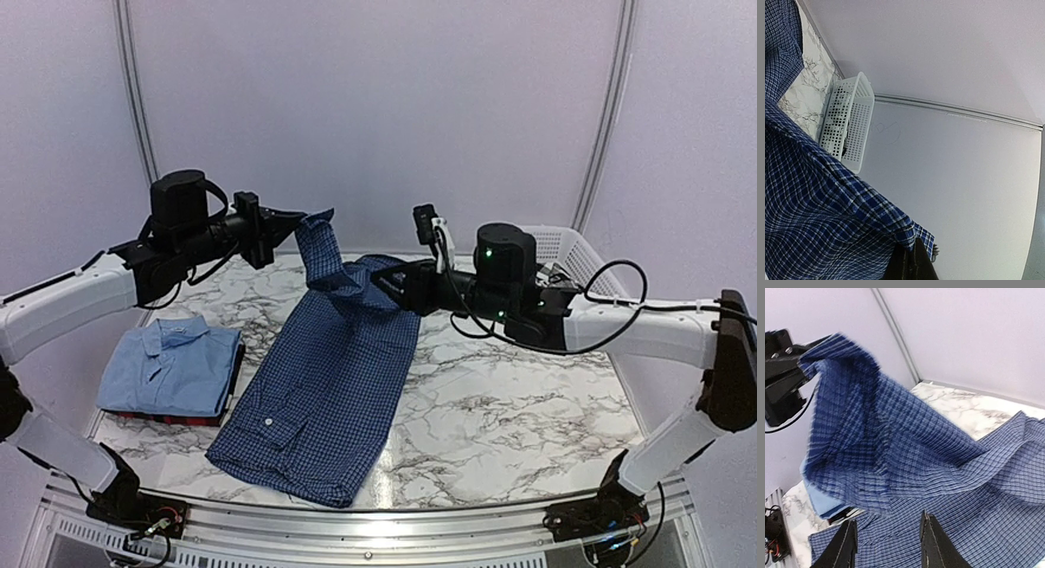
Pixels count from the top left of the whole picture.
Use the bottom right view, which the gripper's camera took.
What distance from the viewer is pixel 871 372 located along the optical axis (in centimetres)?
15.4

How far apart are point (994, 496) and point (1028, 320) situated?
0.386m

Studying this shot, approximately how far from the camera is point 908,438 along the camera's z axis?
20.5cm

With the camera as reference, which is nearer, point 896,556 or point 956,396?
point 896,556

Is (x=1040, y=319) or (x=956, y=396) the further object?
(x=956, y=396)

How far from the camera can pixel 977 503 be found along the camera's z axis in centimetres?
33.8

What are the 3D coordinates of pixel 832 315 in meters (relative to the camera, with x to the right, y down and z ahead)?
(-0.240, -0.389, 0.584)

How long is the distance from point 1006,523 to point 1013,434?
19.6cm

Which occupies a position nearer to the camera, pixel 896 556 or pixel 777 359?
pixel 777 359

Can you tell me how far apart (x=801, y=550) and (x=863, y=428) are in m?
0.431

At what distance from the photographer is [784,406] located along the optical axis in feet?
0.594

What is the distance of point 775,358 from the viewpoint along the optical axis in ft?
0.478

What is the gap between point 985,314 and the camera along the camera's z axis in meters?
0.435

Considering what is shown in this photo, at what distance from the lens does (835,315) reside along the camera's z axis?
59.0cm

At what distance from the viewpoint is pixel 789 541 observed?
0.421 m

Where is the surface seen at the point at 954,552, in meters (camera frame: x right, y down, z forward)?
(0.020, 0.046, 0.064)

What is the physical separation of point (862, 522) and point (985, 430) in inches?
14.44
